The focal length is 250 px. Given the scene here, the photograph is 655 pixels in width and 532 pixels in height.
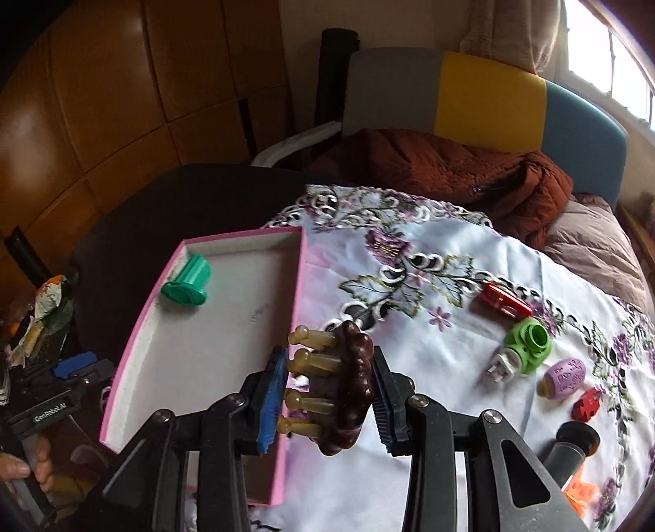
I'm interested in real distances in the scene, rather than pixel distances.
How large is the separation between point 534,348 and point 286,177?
51.7 cm

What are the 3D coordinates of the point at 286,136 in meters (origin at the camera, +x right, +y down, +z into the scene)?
(-0.229, -0.869, 1.267)

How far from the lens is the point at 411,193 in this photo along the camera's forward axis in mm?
512

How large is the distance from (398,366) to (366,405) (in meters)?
0.138

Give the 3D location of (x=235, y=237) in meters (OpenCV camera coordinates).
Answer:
(-0.123, -0.066, 0.323)

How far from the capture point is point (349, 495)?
142 millimetres

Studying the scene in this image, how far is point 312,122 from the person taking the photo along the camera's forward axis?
122.6cm

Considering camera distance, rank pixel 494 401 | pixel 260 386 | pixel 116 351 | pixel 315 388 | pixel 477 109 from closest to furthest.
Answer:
1. pixel 260 386
2. pixel 315 388
3. pixel 494 401
4. pixel 116 351
5. pixel 477 109

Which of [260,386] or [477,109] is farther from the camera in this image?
[477,109]

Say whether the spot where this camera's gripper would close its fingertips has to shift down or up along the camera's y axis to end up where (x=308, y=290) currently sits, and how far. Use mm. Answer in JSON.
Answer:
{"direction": "up", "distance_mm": 32}

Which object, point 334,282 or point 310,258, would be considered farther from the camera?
point 310,258

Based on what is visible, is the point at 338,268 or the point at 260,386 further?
the point at 338,268

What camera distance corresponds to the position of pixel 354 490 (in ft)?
0.477

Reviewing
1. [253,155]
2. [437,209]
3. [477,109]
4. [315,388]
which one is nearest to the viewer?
[315,388]

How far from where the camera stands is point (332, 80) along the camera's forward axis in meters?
0.816

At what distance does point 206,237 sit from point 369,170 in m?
0.462

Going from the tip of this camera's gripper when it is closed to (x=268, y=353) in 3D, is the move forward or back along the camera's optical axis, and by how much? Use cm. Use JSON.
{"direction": "forward", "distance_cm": 10.1}

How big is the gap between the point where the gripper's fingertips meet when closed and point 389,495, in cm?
13.4

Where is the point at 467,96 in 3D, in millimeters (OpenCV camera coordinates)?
(461, -620, 546)

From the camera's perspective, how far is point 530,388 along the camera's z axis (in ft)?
0.588

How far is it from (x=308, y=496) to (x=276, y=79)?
1.575 meters

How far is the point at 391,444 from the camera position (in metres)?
0.064

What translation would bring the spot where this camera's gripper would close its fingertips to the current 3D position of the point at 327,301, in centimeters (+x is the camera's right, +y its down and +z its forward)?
(0.0, -2.0, 13.9)

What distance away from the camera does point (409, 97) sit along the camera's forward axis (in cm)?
66.5

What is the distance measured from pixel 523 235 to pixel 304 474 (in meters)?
0.595

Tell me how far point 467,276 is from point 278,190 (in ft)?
1.189

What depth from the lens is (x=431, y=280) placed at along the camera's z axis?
276 millimetres
